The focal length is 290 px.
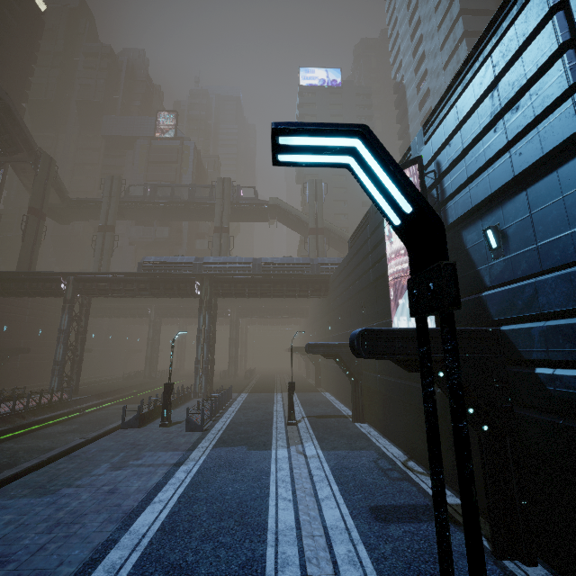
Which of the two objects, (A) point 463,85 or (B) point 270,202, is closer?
(A) point 463,85

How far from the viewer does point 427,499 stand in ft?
28.6

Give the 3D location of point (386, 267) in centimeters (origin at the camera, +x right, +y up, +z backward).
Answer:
(496, 102, -1448)

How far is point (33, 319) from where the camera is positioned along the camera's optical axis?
39.9 metres

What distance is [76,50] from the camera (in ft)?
262

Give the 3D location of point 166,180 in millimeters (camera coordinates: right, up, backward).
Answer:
(-24536, 21799, -58375)

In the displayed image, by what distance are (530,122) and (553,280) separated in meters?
3.50

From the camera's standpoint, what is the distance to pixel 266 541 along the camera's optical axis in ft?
22.4

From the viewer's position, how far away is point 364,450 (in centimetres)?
1305

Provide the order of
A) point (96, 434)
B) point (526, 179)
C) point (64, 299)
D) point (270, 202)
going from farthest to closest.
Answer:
1. point (270, 202)
2. point (64, 299)
3. point (96, 434)
4. point (526, 179)

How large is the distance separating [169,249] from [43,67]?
221 ft

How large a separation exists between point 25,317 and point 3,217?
45.2 meters

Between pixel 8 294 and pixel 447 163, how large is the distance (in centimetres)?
3985

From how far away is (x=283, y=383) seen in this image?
39500 mm

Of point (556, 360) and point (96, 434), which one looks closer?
point (556, 360)

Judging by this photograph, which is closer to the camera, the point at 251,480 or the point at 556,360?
the point at 556,360

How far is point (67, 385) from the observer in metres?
28.5

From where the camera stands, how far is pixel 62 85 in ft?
248

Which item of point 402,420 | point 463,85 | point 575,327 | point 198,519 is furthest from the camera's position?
point 402,420

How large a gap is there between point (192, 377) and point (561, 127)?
5814 centimetres

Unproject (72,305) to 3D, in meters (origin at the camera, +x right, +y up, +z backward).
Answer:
(-21.69, -1.77, -28.98)

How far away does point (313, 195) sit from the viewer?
143 ft

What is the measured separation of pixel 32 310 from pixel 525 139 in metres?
53.2
